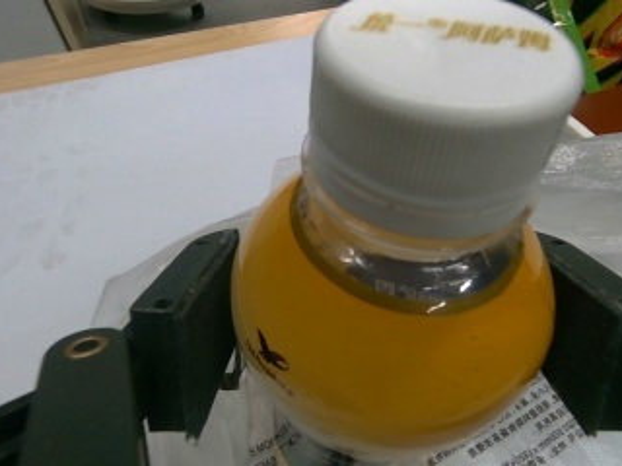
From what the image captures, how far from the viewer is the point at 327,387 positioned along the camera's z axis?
0.214 ft

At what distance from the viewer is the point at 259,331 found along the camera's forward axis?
72 mm

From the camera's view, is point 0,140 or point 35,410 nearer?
point 35,410

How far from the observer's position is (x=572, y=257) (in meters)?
0.081

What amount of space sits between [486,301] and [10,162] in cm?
31.3

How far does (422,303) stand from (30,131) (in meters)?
0.328

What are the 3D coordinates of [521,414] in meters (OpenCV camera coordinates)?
(0.090, 0.077, 0.174)

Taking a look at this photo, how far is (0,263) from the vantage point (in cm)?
22.9

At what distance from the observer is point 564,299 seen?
0.077 m

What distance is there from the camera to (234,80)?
1.119 ft

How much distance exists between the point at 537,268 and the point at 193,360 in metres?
0.062

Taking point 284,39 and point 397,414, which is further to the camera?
point 284,39

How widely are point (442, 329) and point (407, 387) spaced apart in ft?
0.033

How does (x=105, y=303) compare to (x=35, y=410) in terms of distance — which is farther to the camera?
(x=105, y=303)

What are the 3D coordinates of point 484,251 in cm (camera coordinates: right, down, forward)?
(2.7, 0.3, 6.3)

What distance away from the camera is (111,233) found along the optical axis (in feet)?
0.792

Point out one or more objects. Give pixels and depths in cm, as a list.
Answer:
- white screw cap (448, 92): 4.5 cm
- bottle (395, 329): 6.3 cm

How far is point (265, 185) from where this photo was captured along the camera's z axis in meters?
0.266
